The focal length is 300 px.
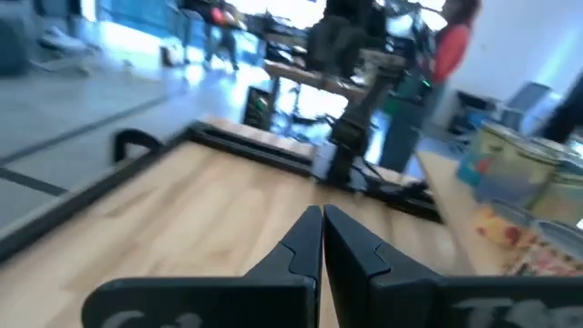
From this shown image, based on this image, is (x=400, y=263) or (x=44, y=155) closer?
(x=400, y=263)

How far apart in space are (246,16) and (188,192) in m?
4.04

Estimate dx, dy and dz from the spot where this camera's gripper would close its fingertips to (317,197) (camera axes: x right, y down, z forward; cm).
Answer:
(3.8, 4.4, 51.1)

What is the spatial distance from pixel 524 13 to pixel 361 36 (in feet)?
15.09

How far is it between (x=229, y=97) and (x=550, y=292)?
389.0 centimetres

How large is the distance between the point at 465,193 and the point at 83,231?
0.55 meters

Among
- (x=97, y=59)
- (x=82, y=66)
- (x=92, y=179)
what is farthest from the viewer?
(x=97, y=59)

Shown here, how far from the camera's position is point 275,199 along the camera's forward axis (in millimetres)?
579

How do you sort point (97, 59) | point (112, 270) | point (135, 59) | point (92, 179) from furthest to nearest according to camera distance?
point (135, 59)
point (97, 59)
point (92, 179)
point (112, 270)

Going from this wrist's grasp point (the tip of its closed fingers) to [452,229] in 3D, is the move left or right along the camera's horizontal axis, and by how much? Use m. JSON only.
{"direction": "right", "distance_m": 0.184}

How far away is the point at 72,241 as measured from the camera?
14.78 inches

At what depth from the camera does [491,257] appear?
1.049 ft

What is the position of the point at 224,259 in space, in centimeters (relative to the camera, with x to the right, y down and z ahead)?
(-9.9, 13.0, 41.7)

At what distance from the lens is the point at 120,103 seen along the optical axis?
2769mm

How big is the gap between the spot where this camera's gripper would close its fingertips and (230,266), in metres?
0.34

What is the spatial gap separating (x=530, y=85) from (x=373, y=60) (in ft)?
15.13

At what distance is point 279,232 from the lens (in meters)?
0.49

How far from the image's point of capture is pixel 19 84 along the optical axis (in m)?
2.59

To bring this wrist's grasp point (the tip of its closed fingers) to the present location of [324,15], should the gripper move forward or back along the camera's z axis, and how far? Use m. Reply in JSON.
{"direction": "forward", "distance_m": 0.265}

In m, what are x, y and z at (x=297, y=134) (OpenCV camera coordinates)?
(0.027, -0.305, 2.751)

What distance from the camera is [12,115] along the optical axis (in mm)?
2130

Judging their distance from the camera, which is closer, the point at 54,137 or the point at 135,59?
the point at 54,137

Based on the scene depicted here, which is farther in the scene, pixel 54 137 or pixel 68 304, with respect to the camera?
pixel 54 137

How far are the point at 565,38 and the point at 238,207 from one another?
4916 millimetres

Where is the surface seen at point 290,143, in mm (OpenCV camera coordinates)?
(-12, -65, 816)

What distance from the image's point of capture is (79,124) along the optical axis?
2.26m

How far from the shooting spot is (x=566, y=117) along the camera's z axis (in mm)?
527
